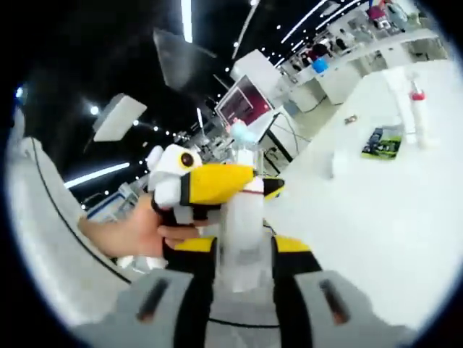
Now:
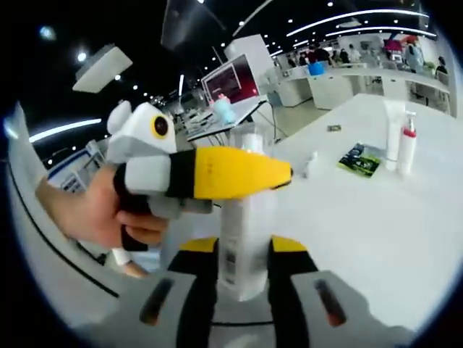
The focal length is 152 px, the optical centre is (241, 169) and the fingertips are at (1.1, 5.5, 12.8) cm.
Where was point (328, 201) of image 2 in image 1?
[357, 195]
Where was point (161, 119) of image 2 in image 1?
[186, 154]
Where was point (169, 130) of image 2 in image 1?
[195, 162]
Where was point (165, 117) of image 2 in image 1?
[189, 151]
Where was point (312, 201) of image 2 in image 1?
[342, 198]
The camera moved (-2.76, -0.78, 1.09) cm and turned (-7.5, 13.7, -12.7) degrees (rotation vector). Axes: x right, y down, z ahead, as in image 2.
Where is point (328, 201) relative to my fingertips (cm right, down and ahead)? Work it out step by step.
Same point in image 1: (357, 195)
Lens distortion: too large to triangulate
Estimated depth ≈ 30.6 cm
Right of the camera ≈ 19.9 cm
Down from the camera ≈ 7.5 cm
Offset = (right, down, depth) - fingertips = (19.9, 7.5, 30.6) - (1.1, 5.5, 12.8) = (18.8, 2.0, 17.8) cm
Between the fingers? no
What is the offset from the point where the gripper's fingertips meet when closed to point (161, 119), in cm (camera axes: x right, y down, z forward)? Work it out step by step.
Same point in image 1: (186, 154)
Lens distortion: too large to triangulate
Estimated depth ≈ 13.9 cm
Right of the camera ≈ -8.5 cm
Down from the camera ≈ -5.3 cm
Offset = (right, down, depth) - fingertips = (-8.5, -5.3, 13.9) - (1.1, 5.5, 12.8) = (-9.6, -10.8, 1.1) cm
Between the fingers? no
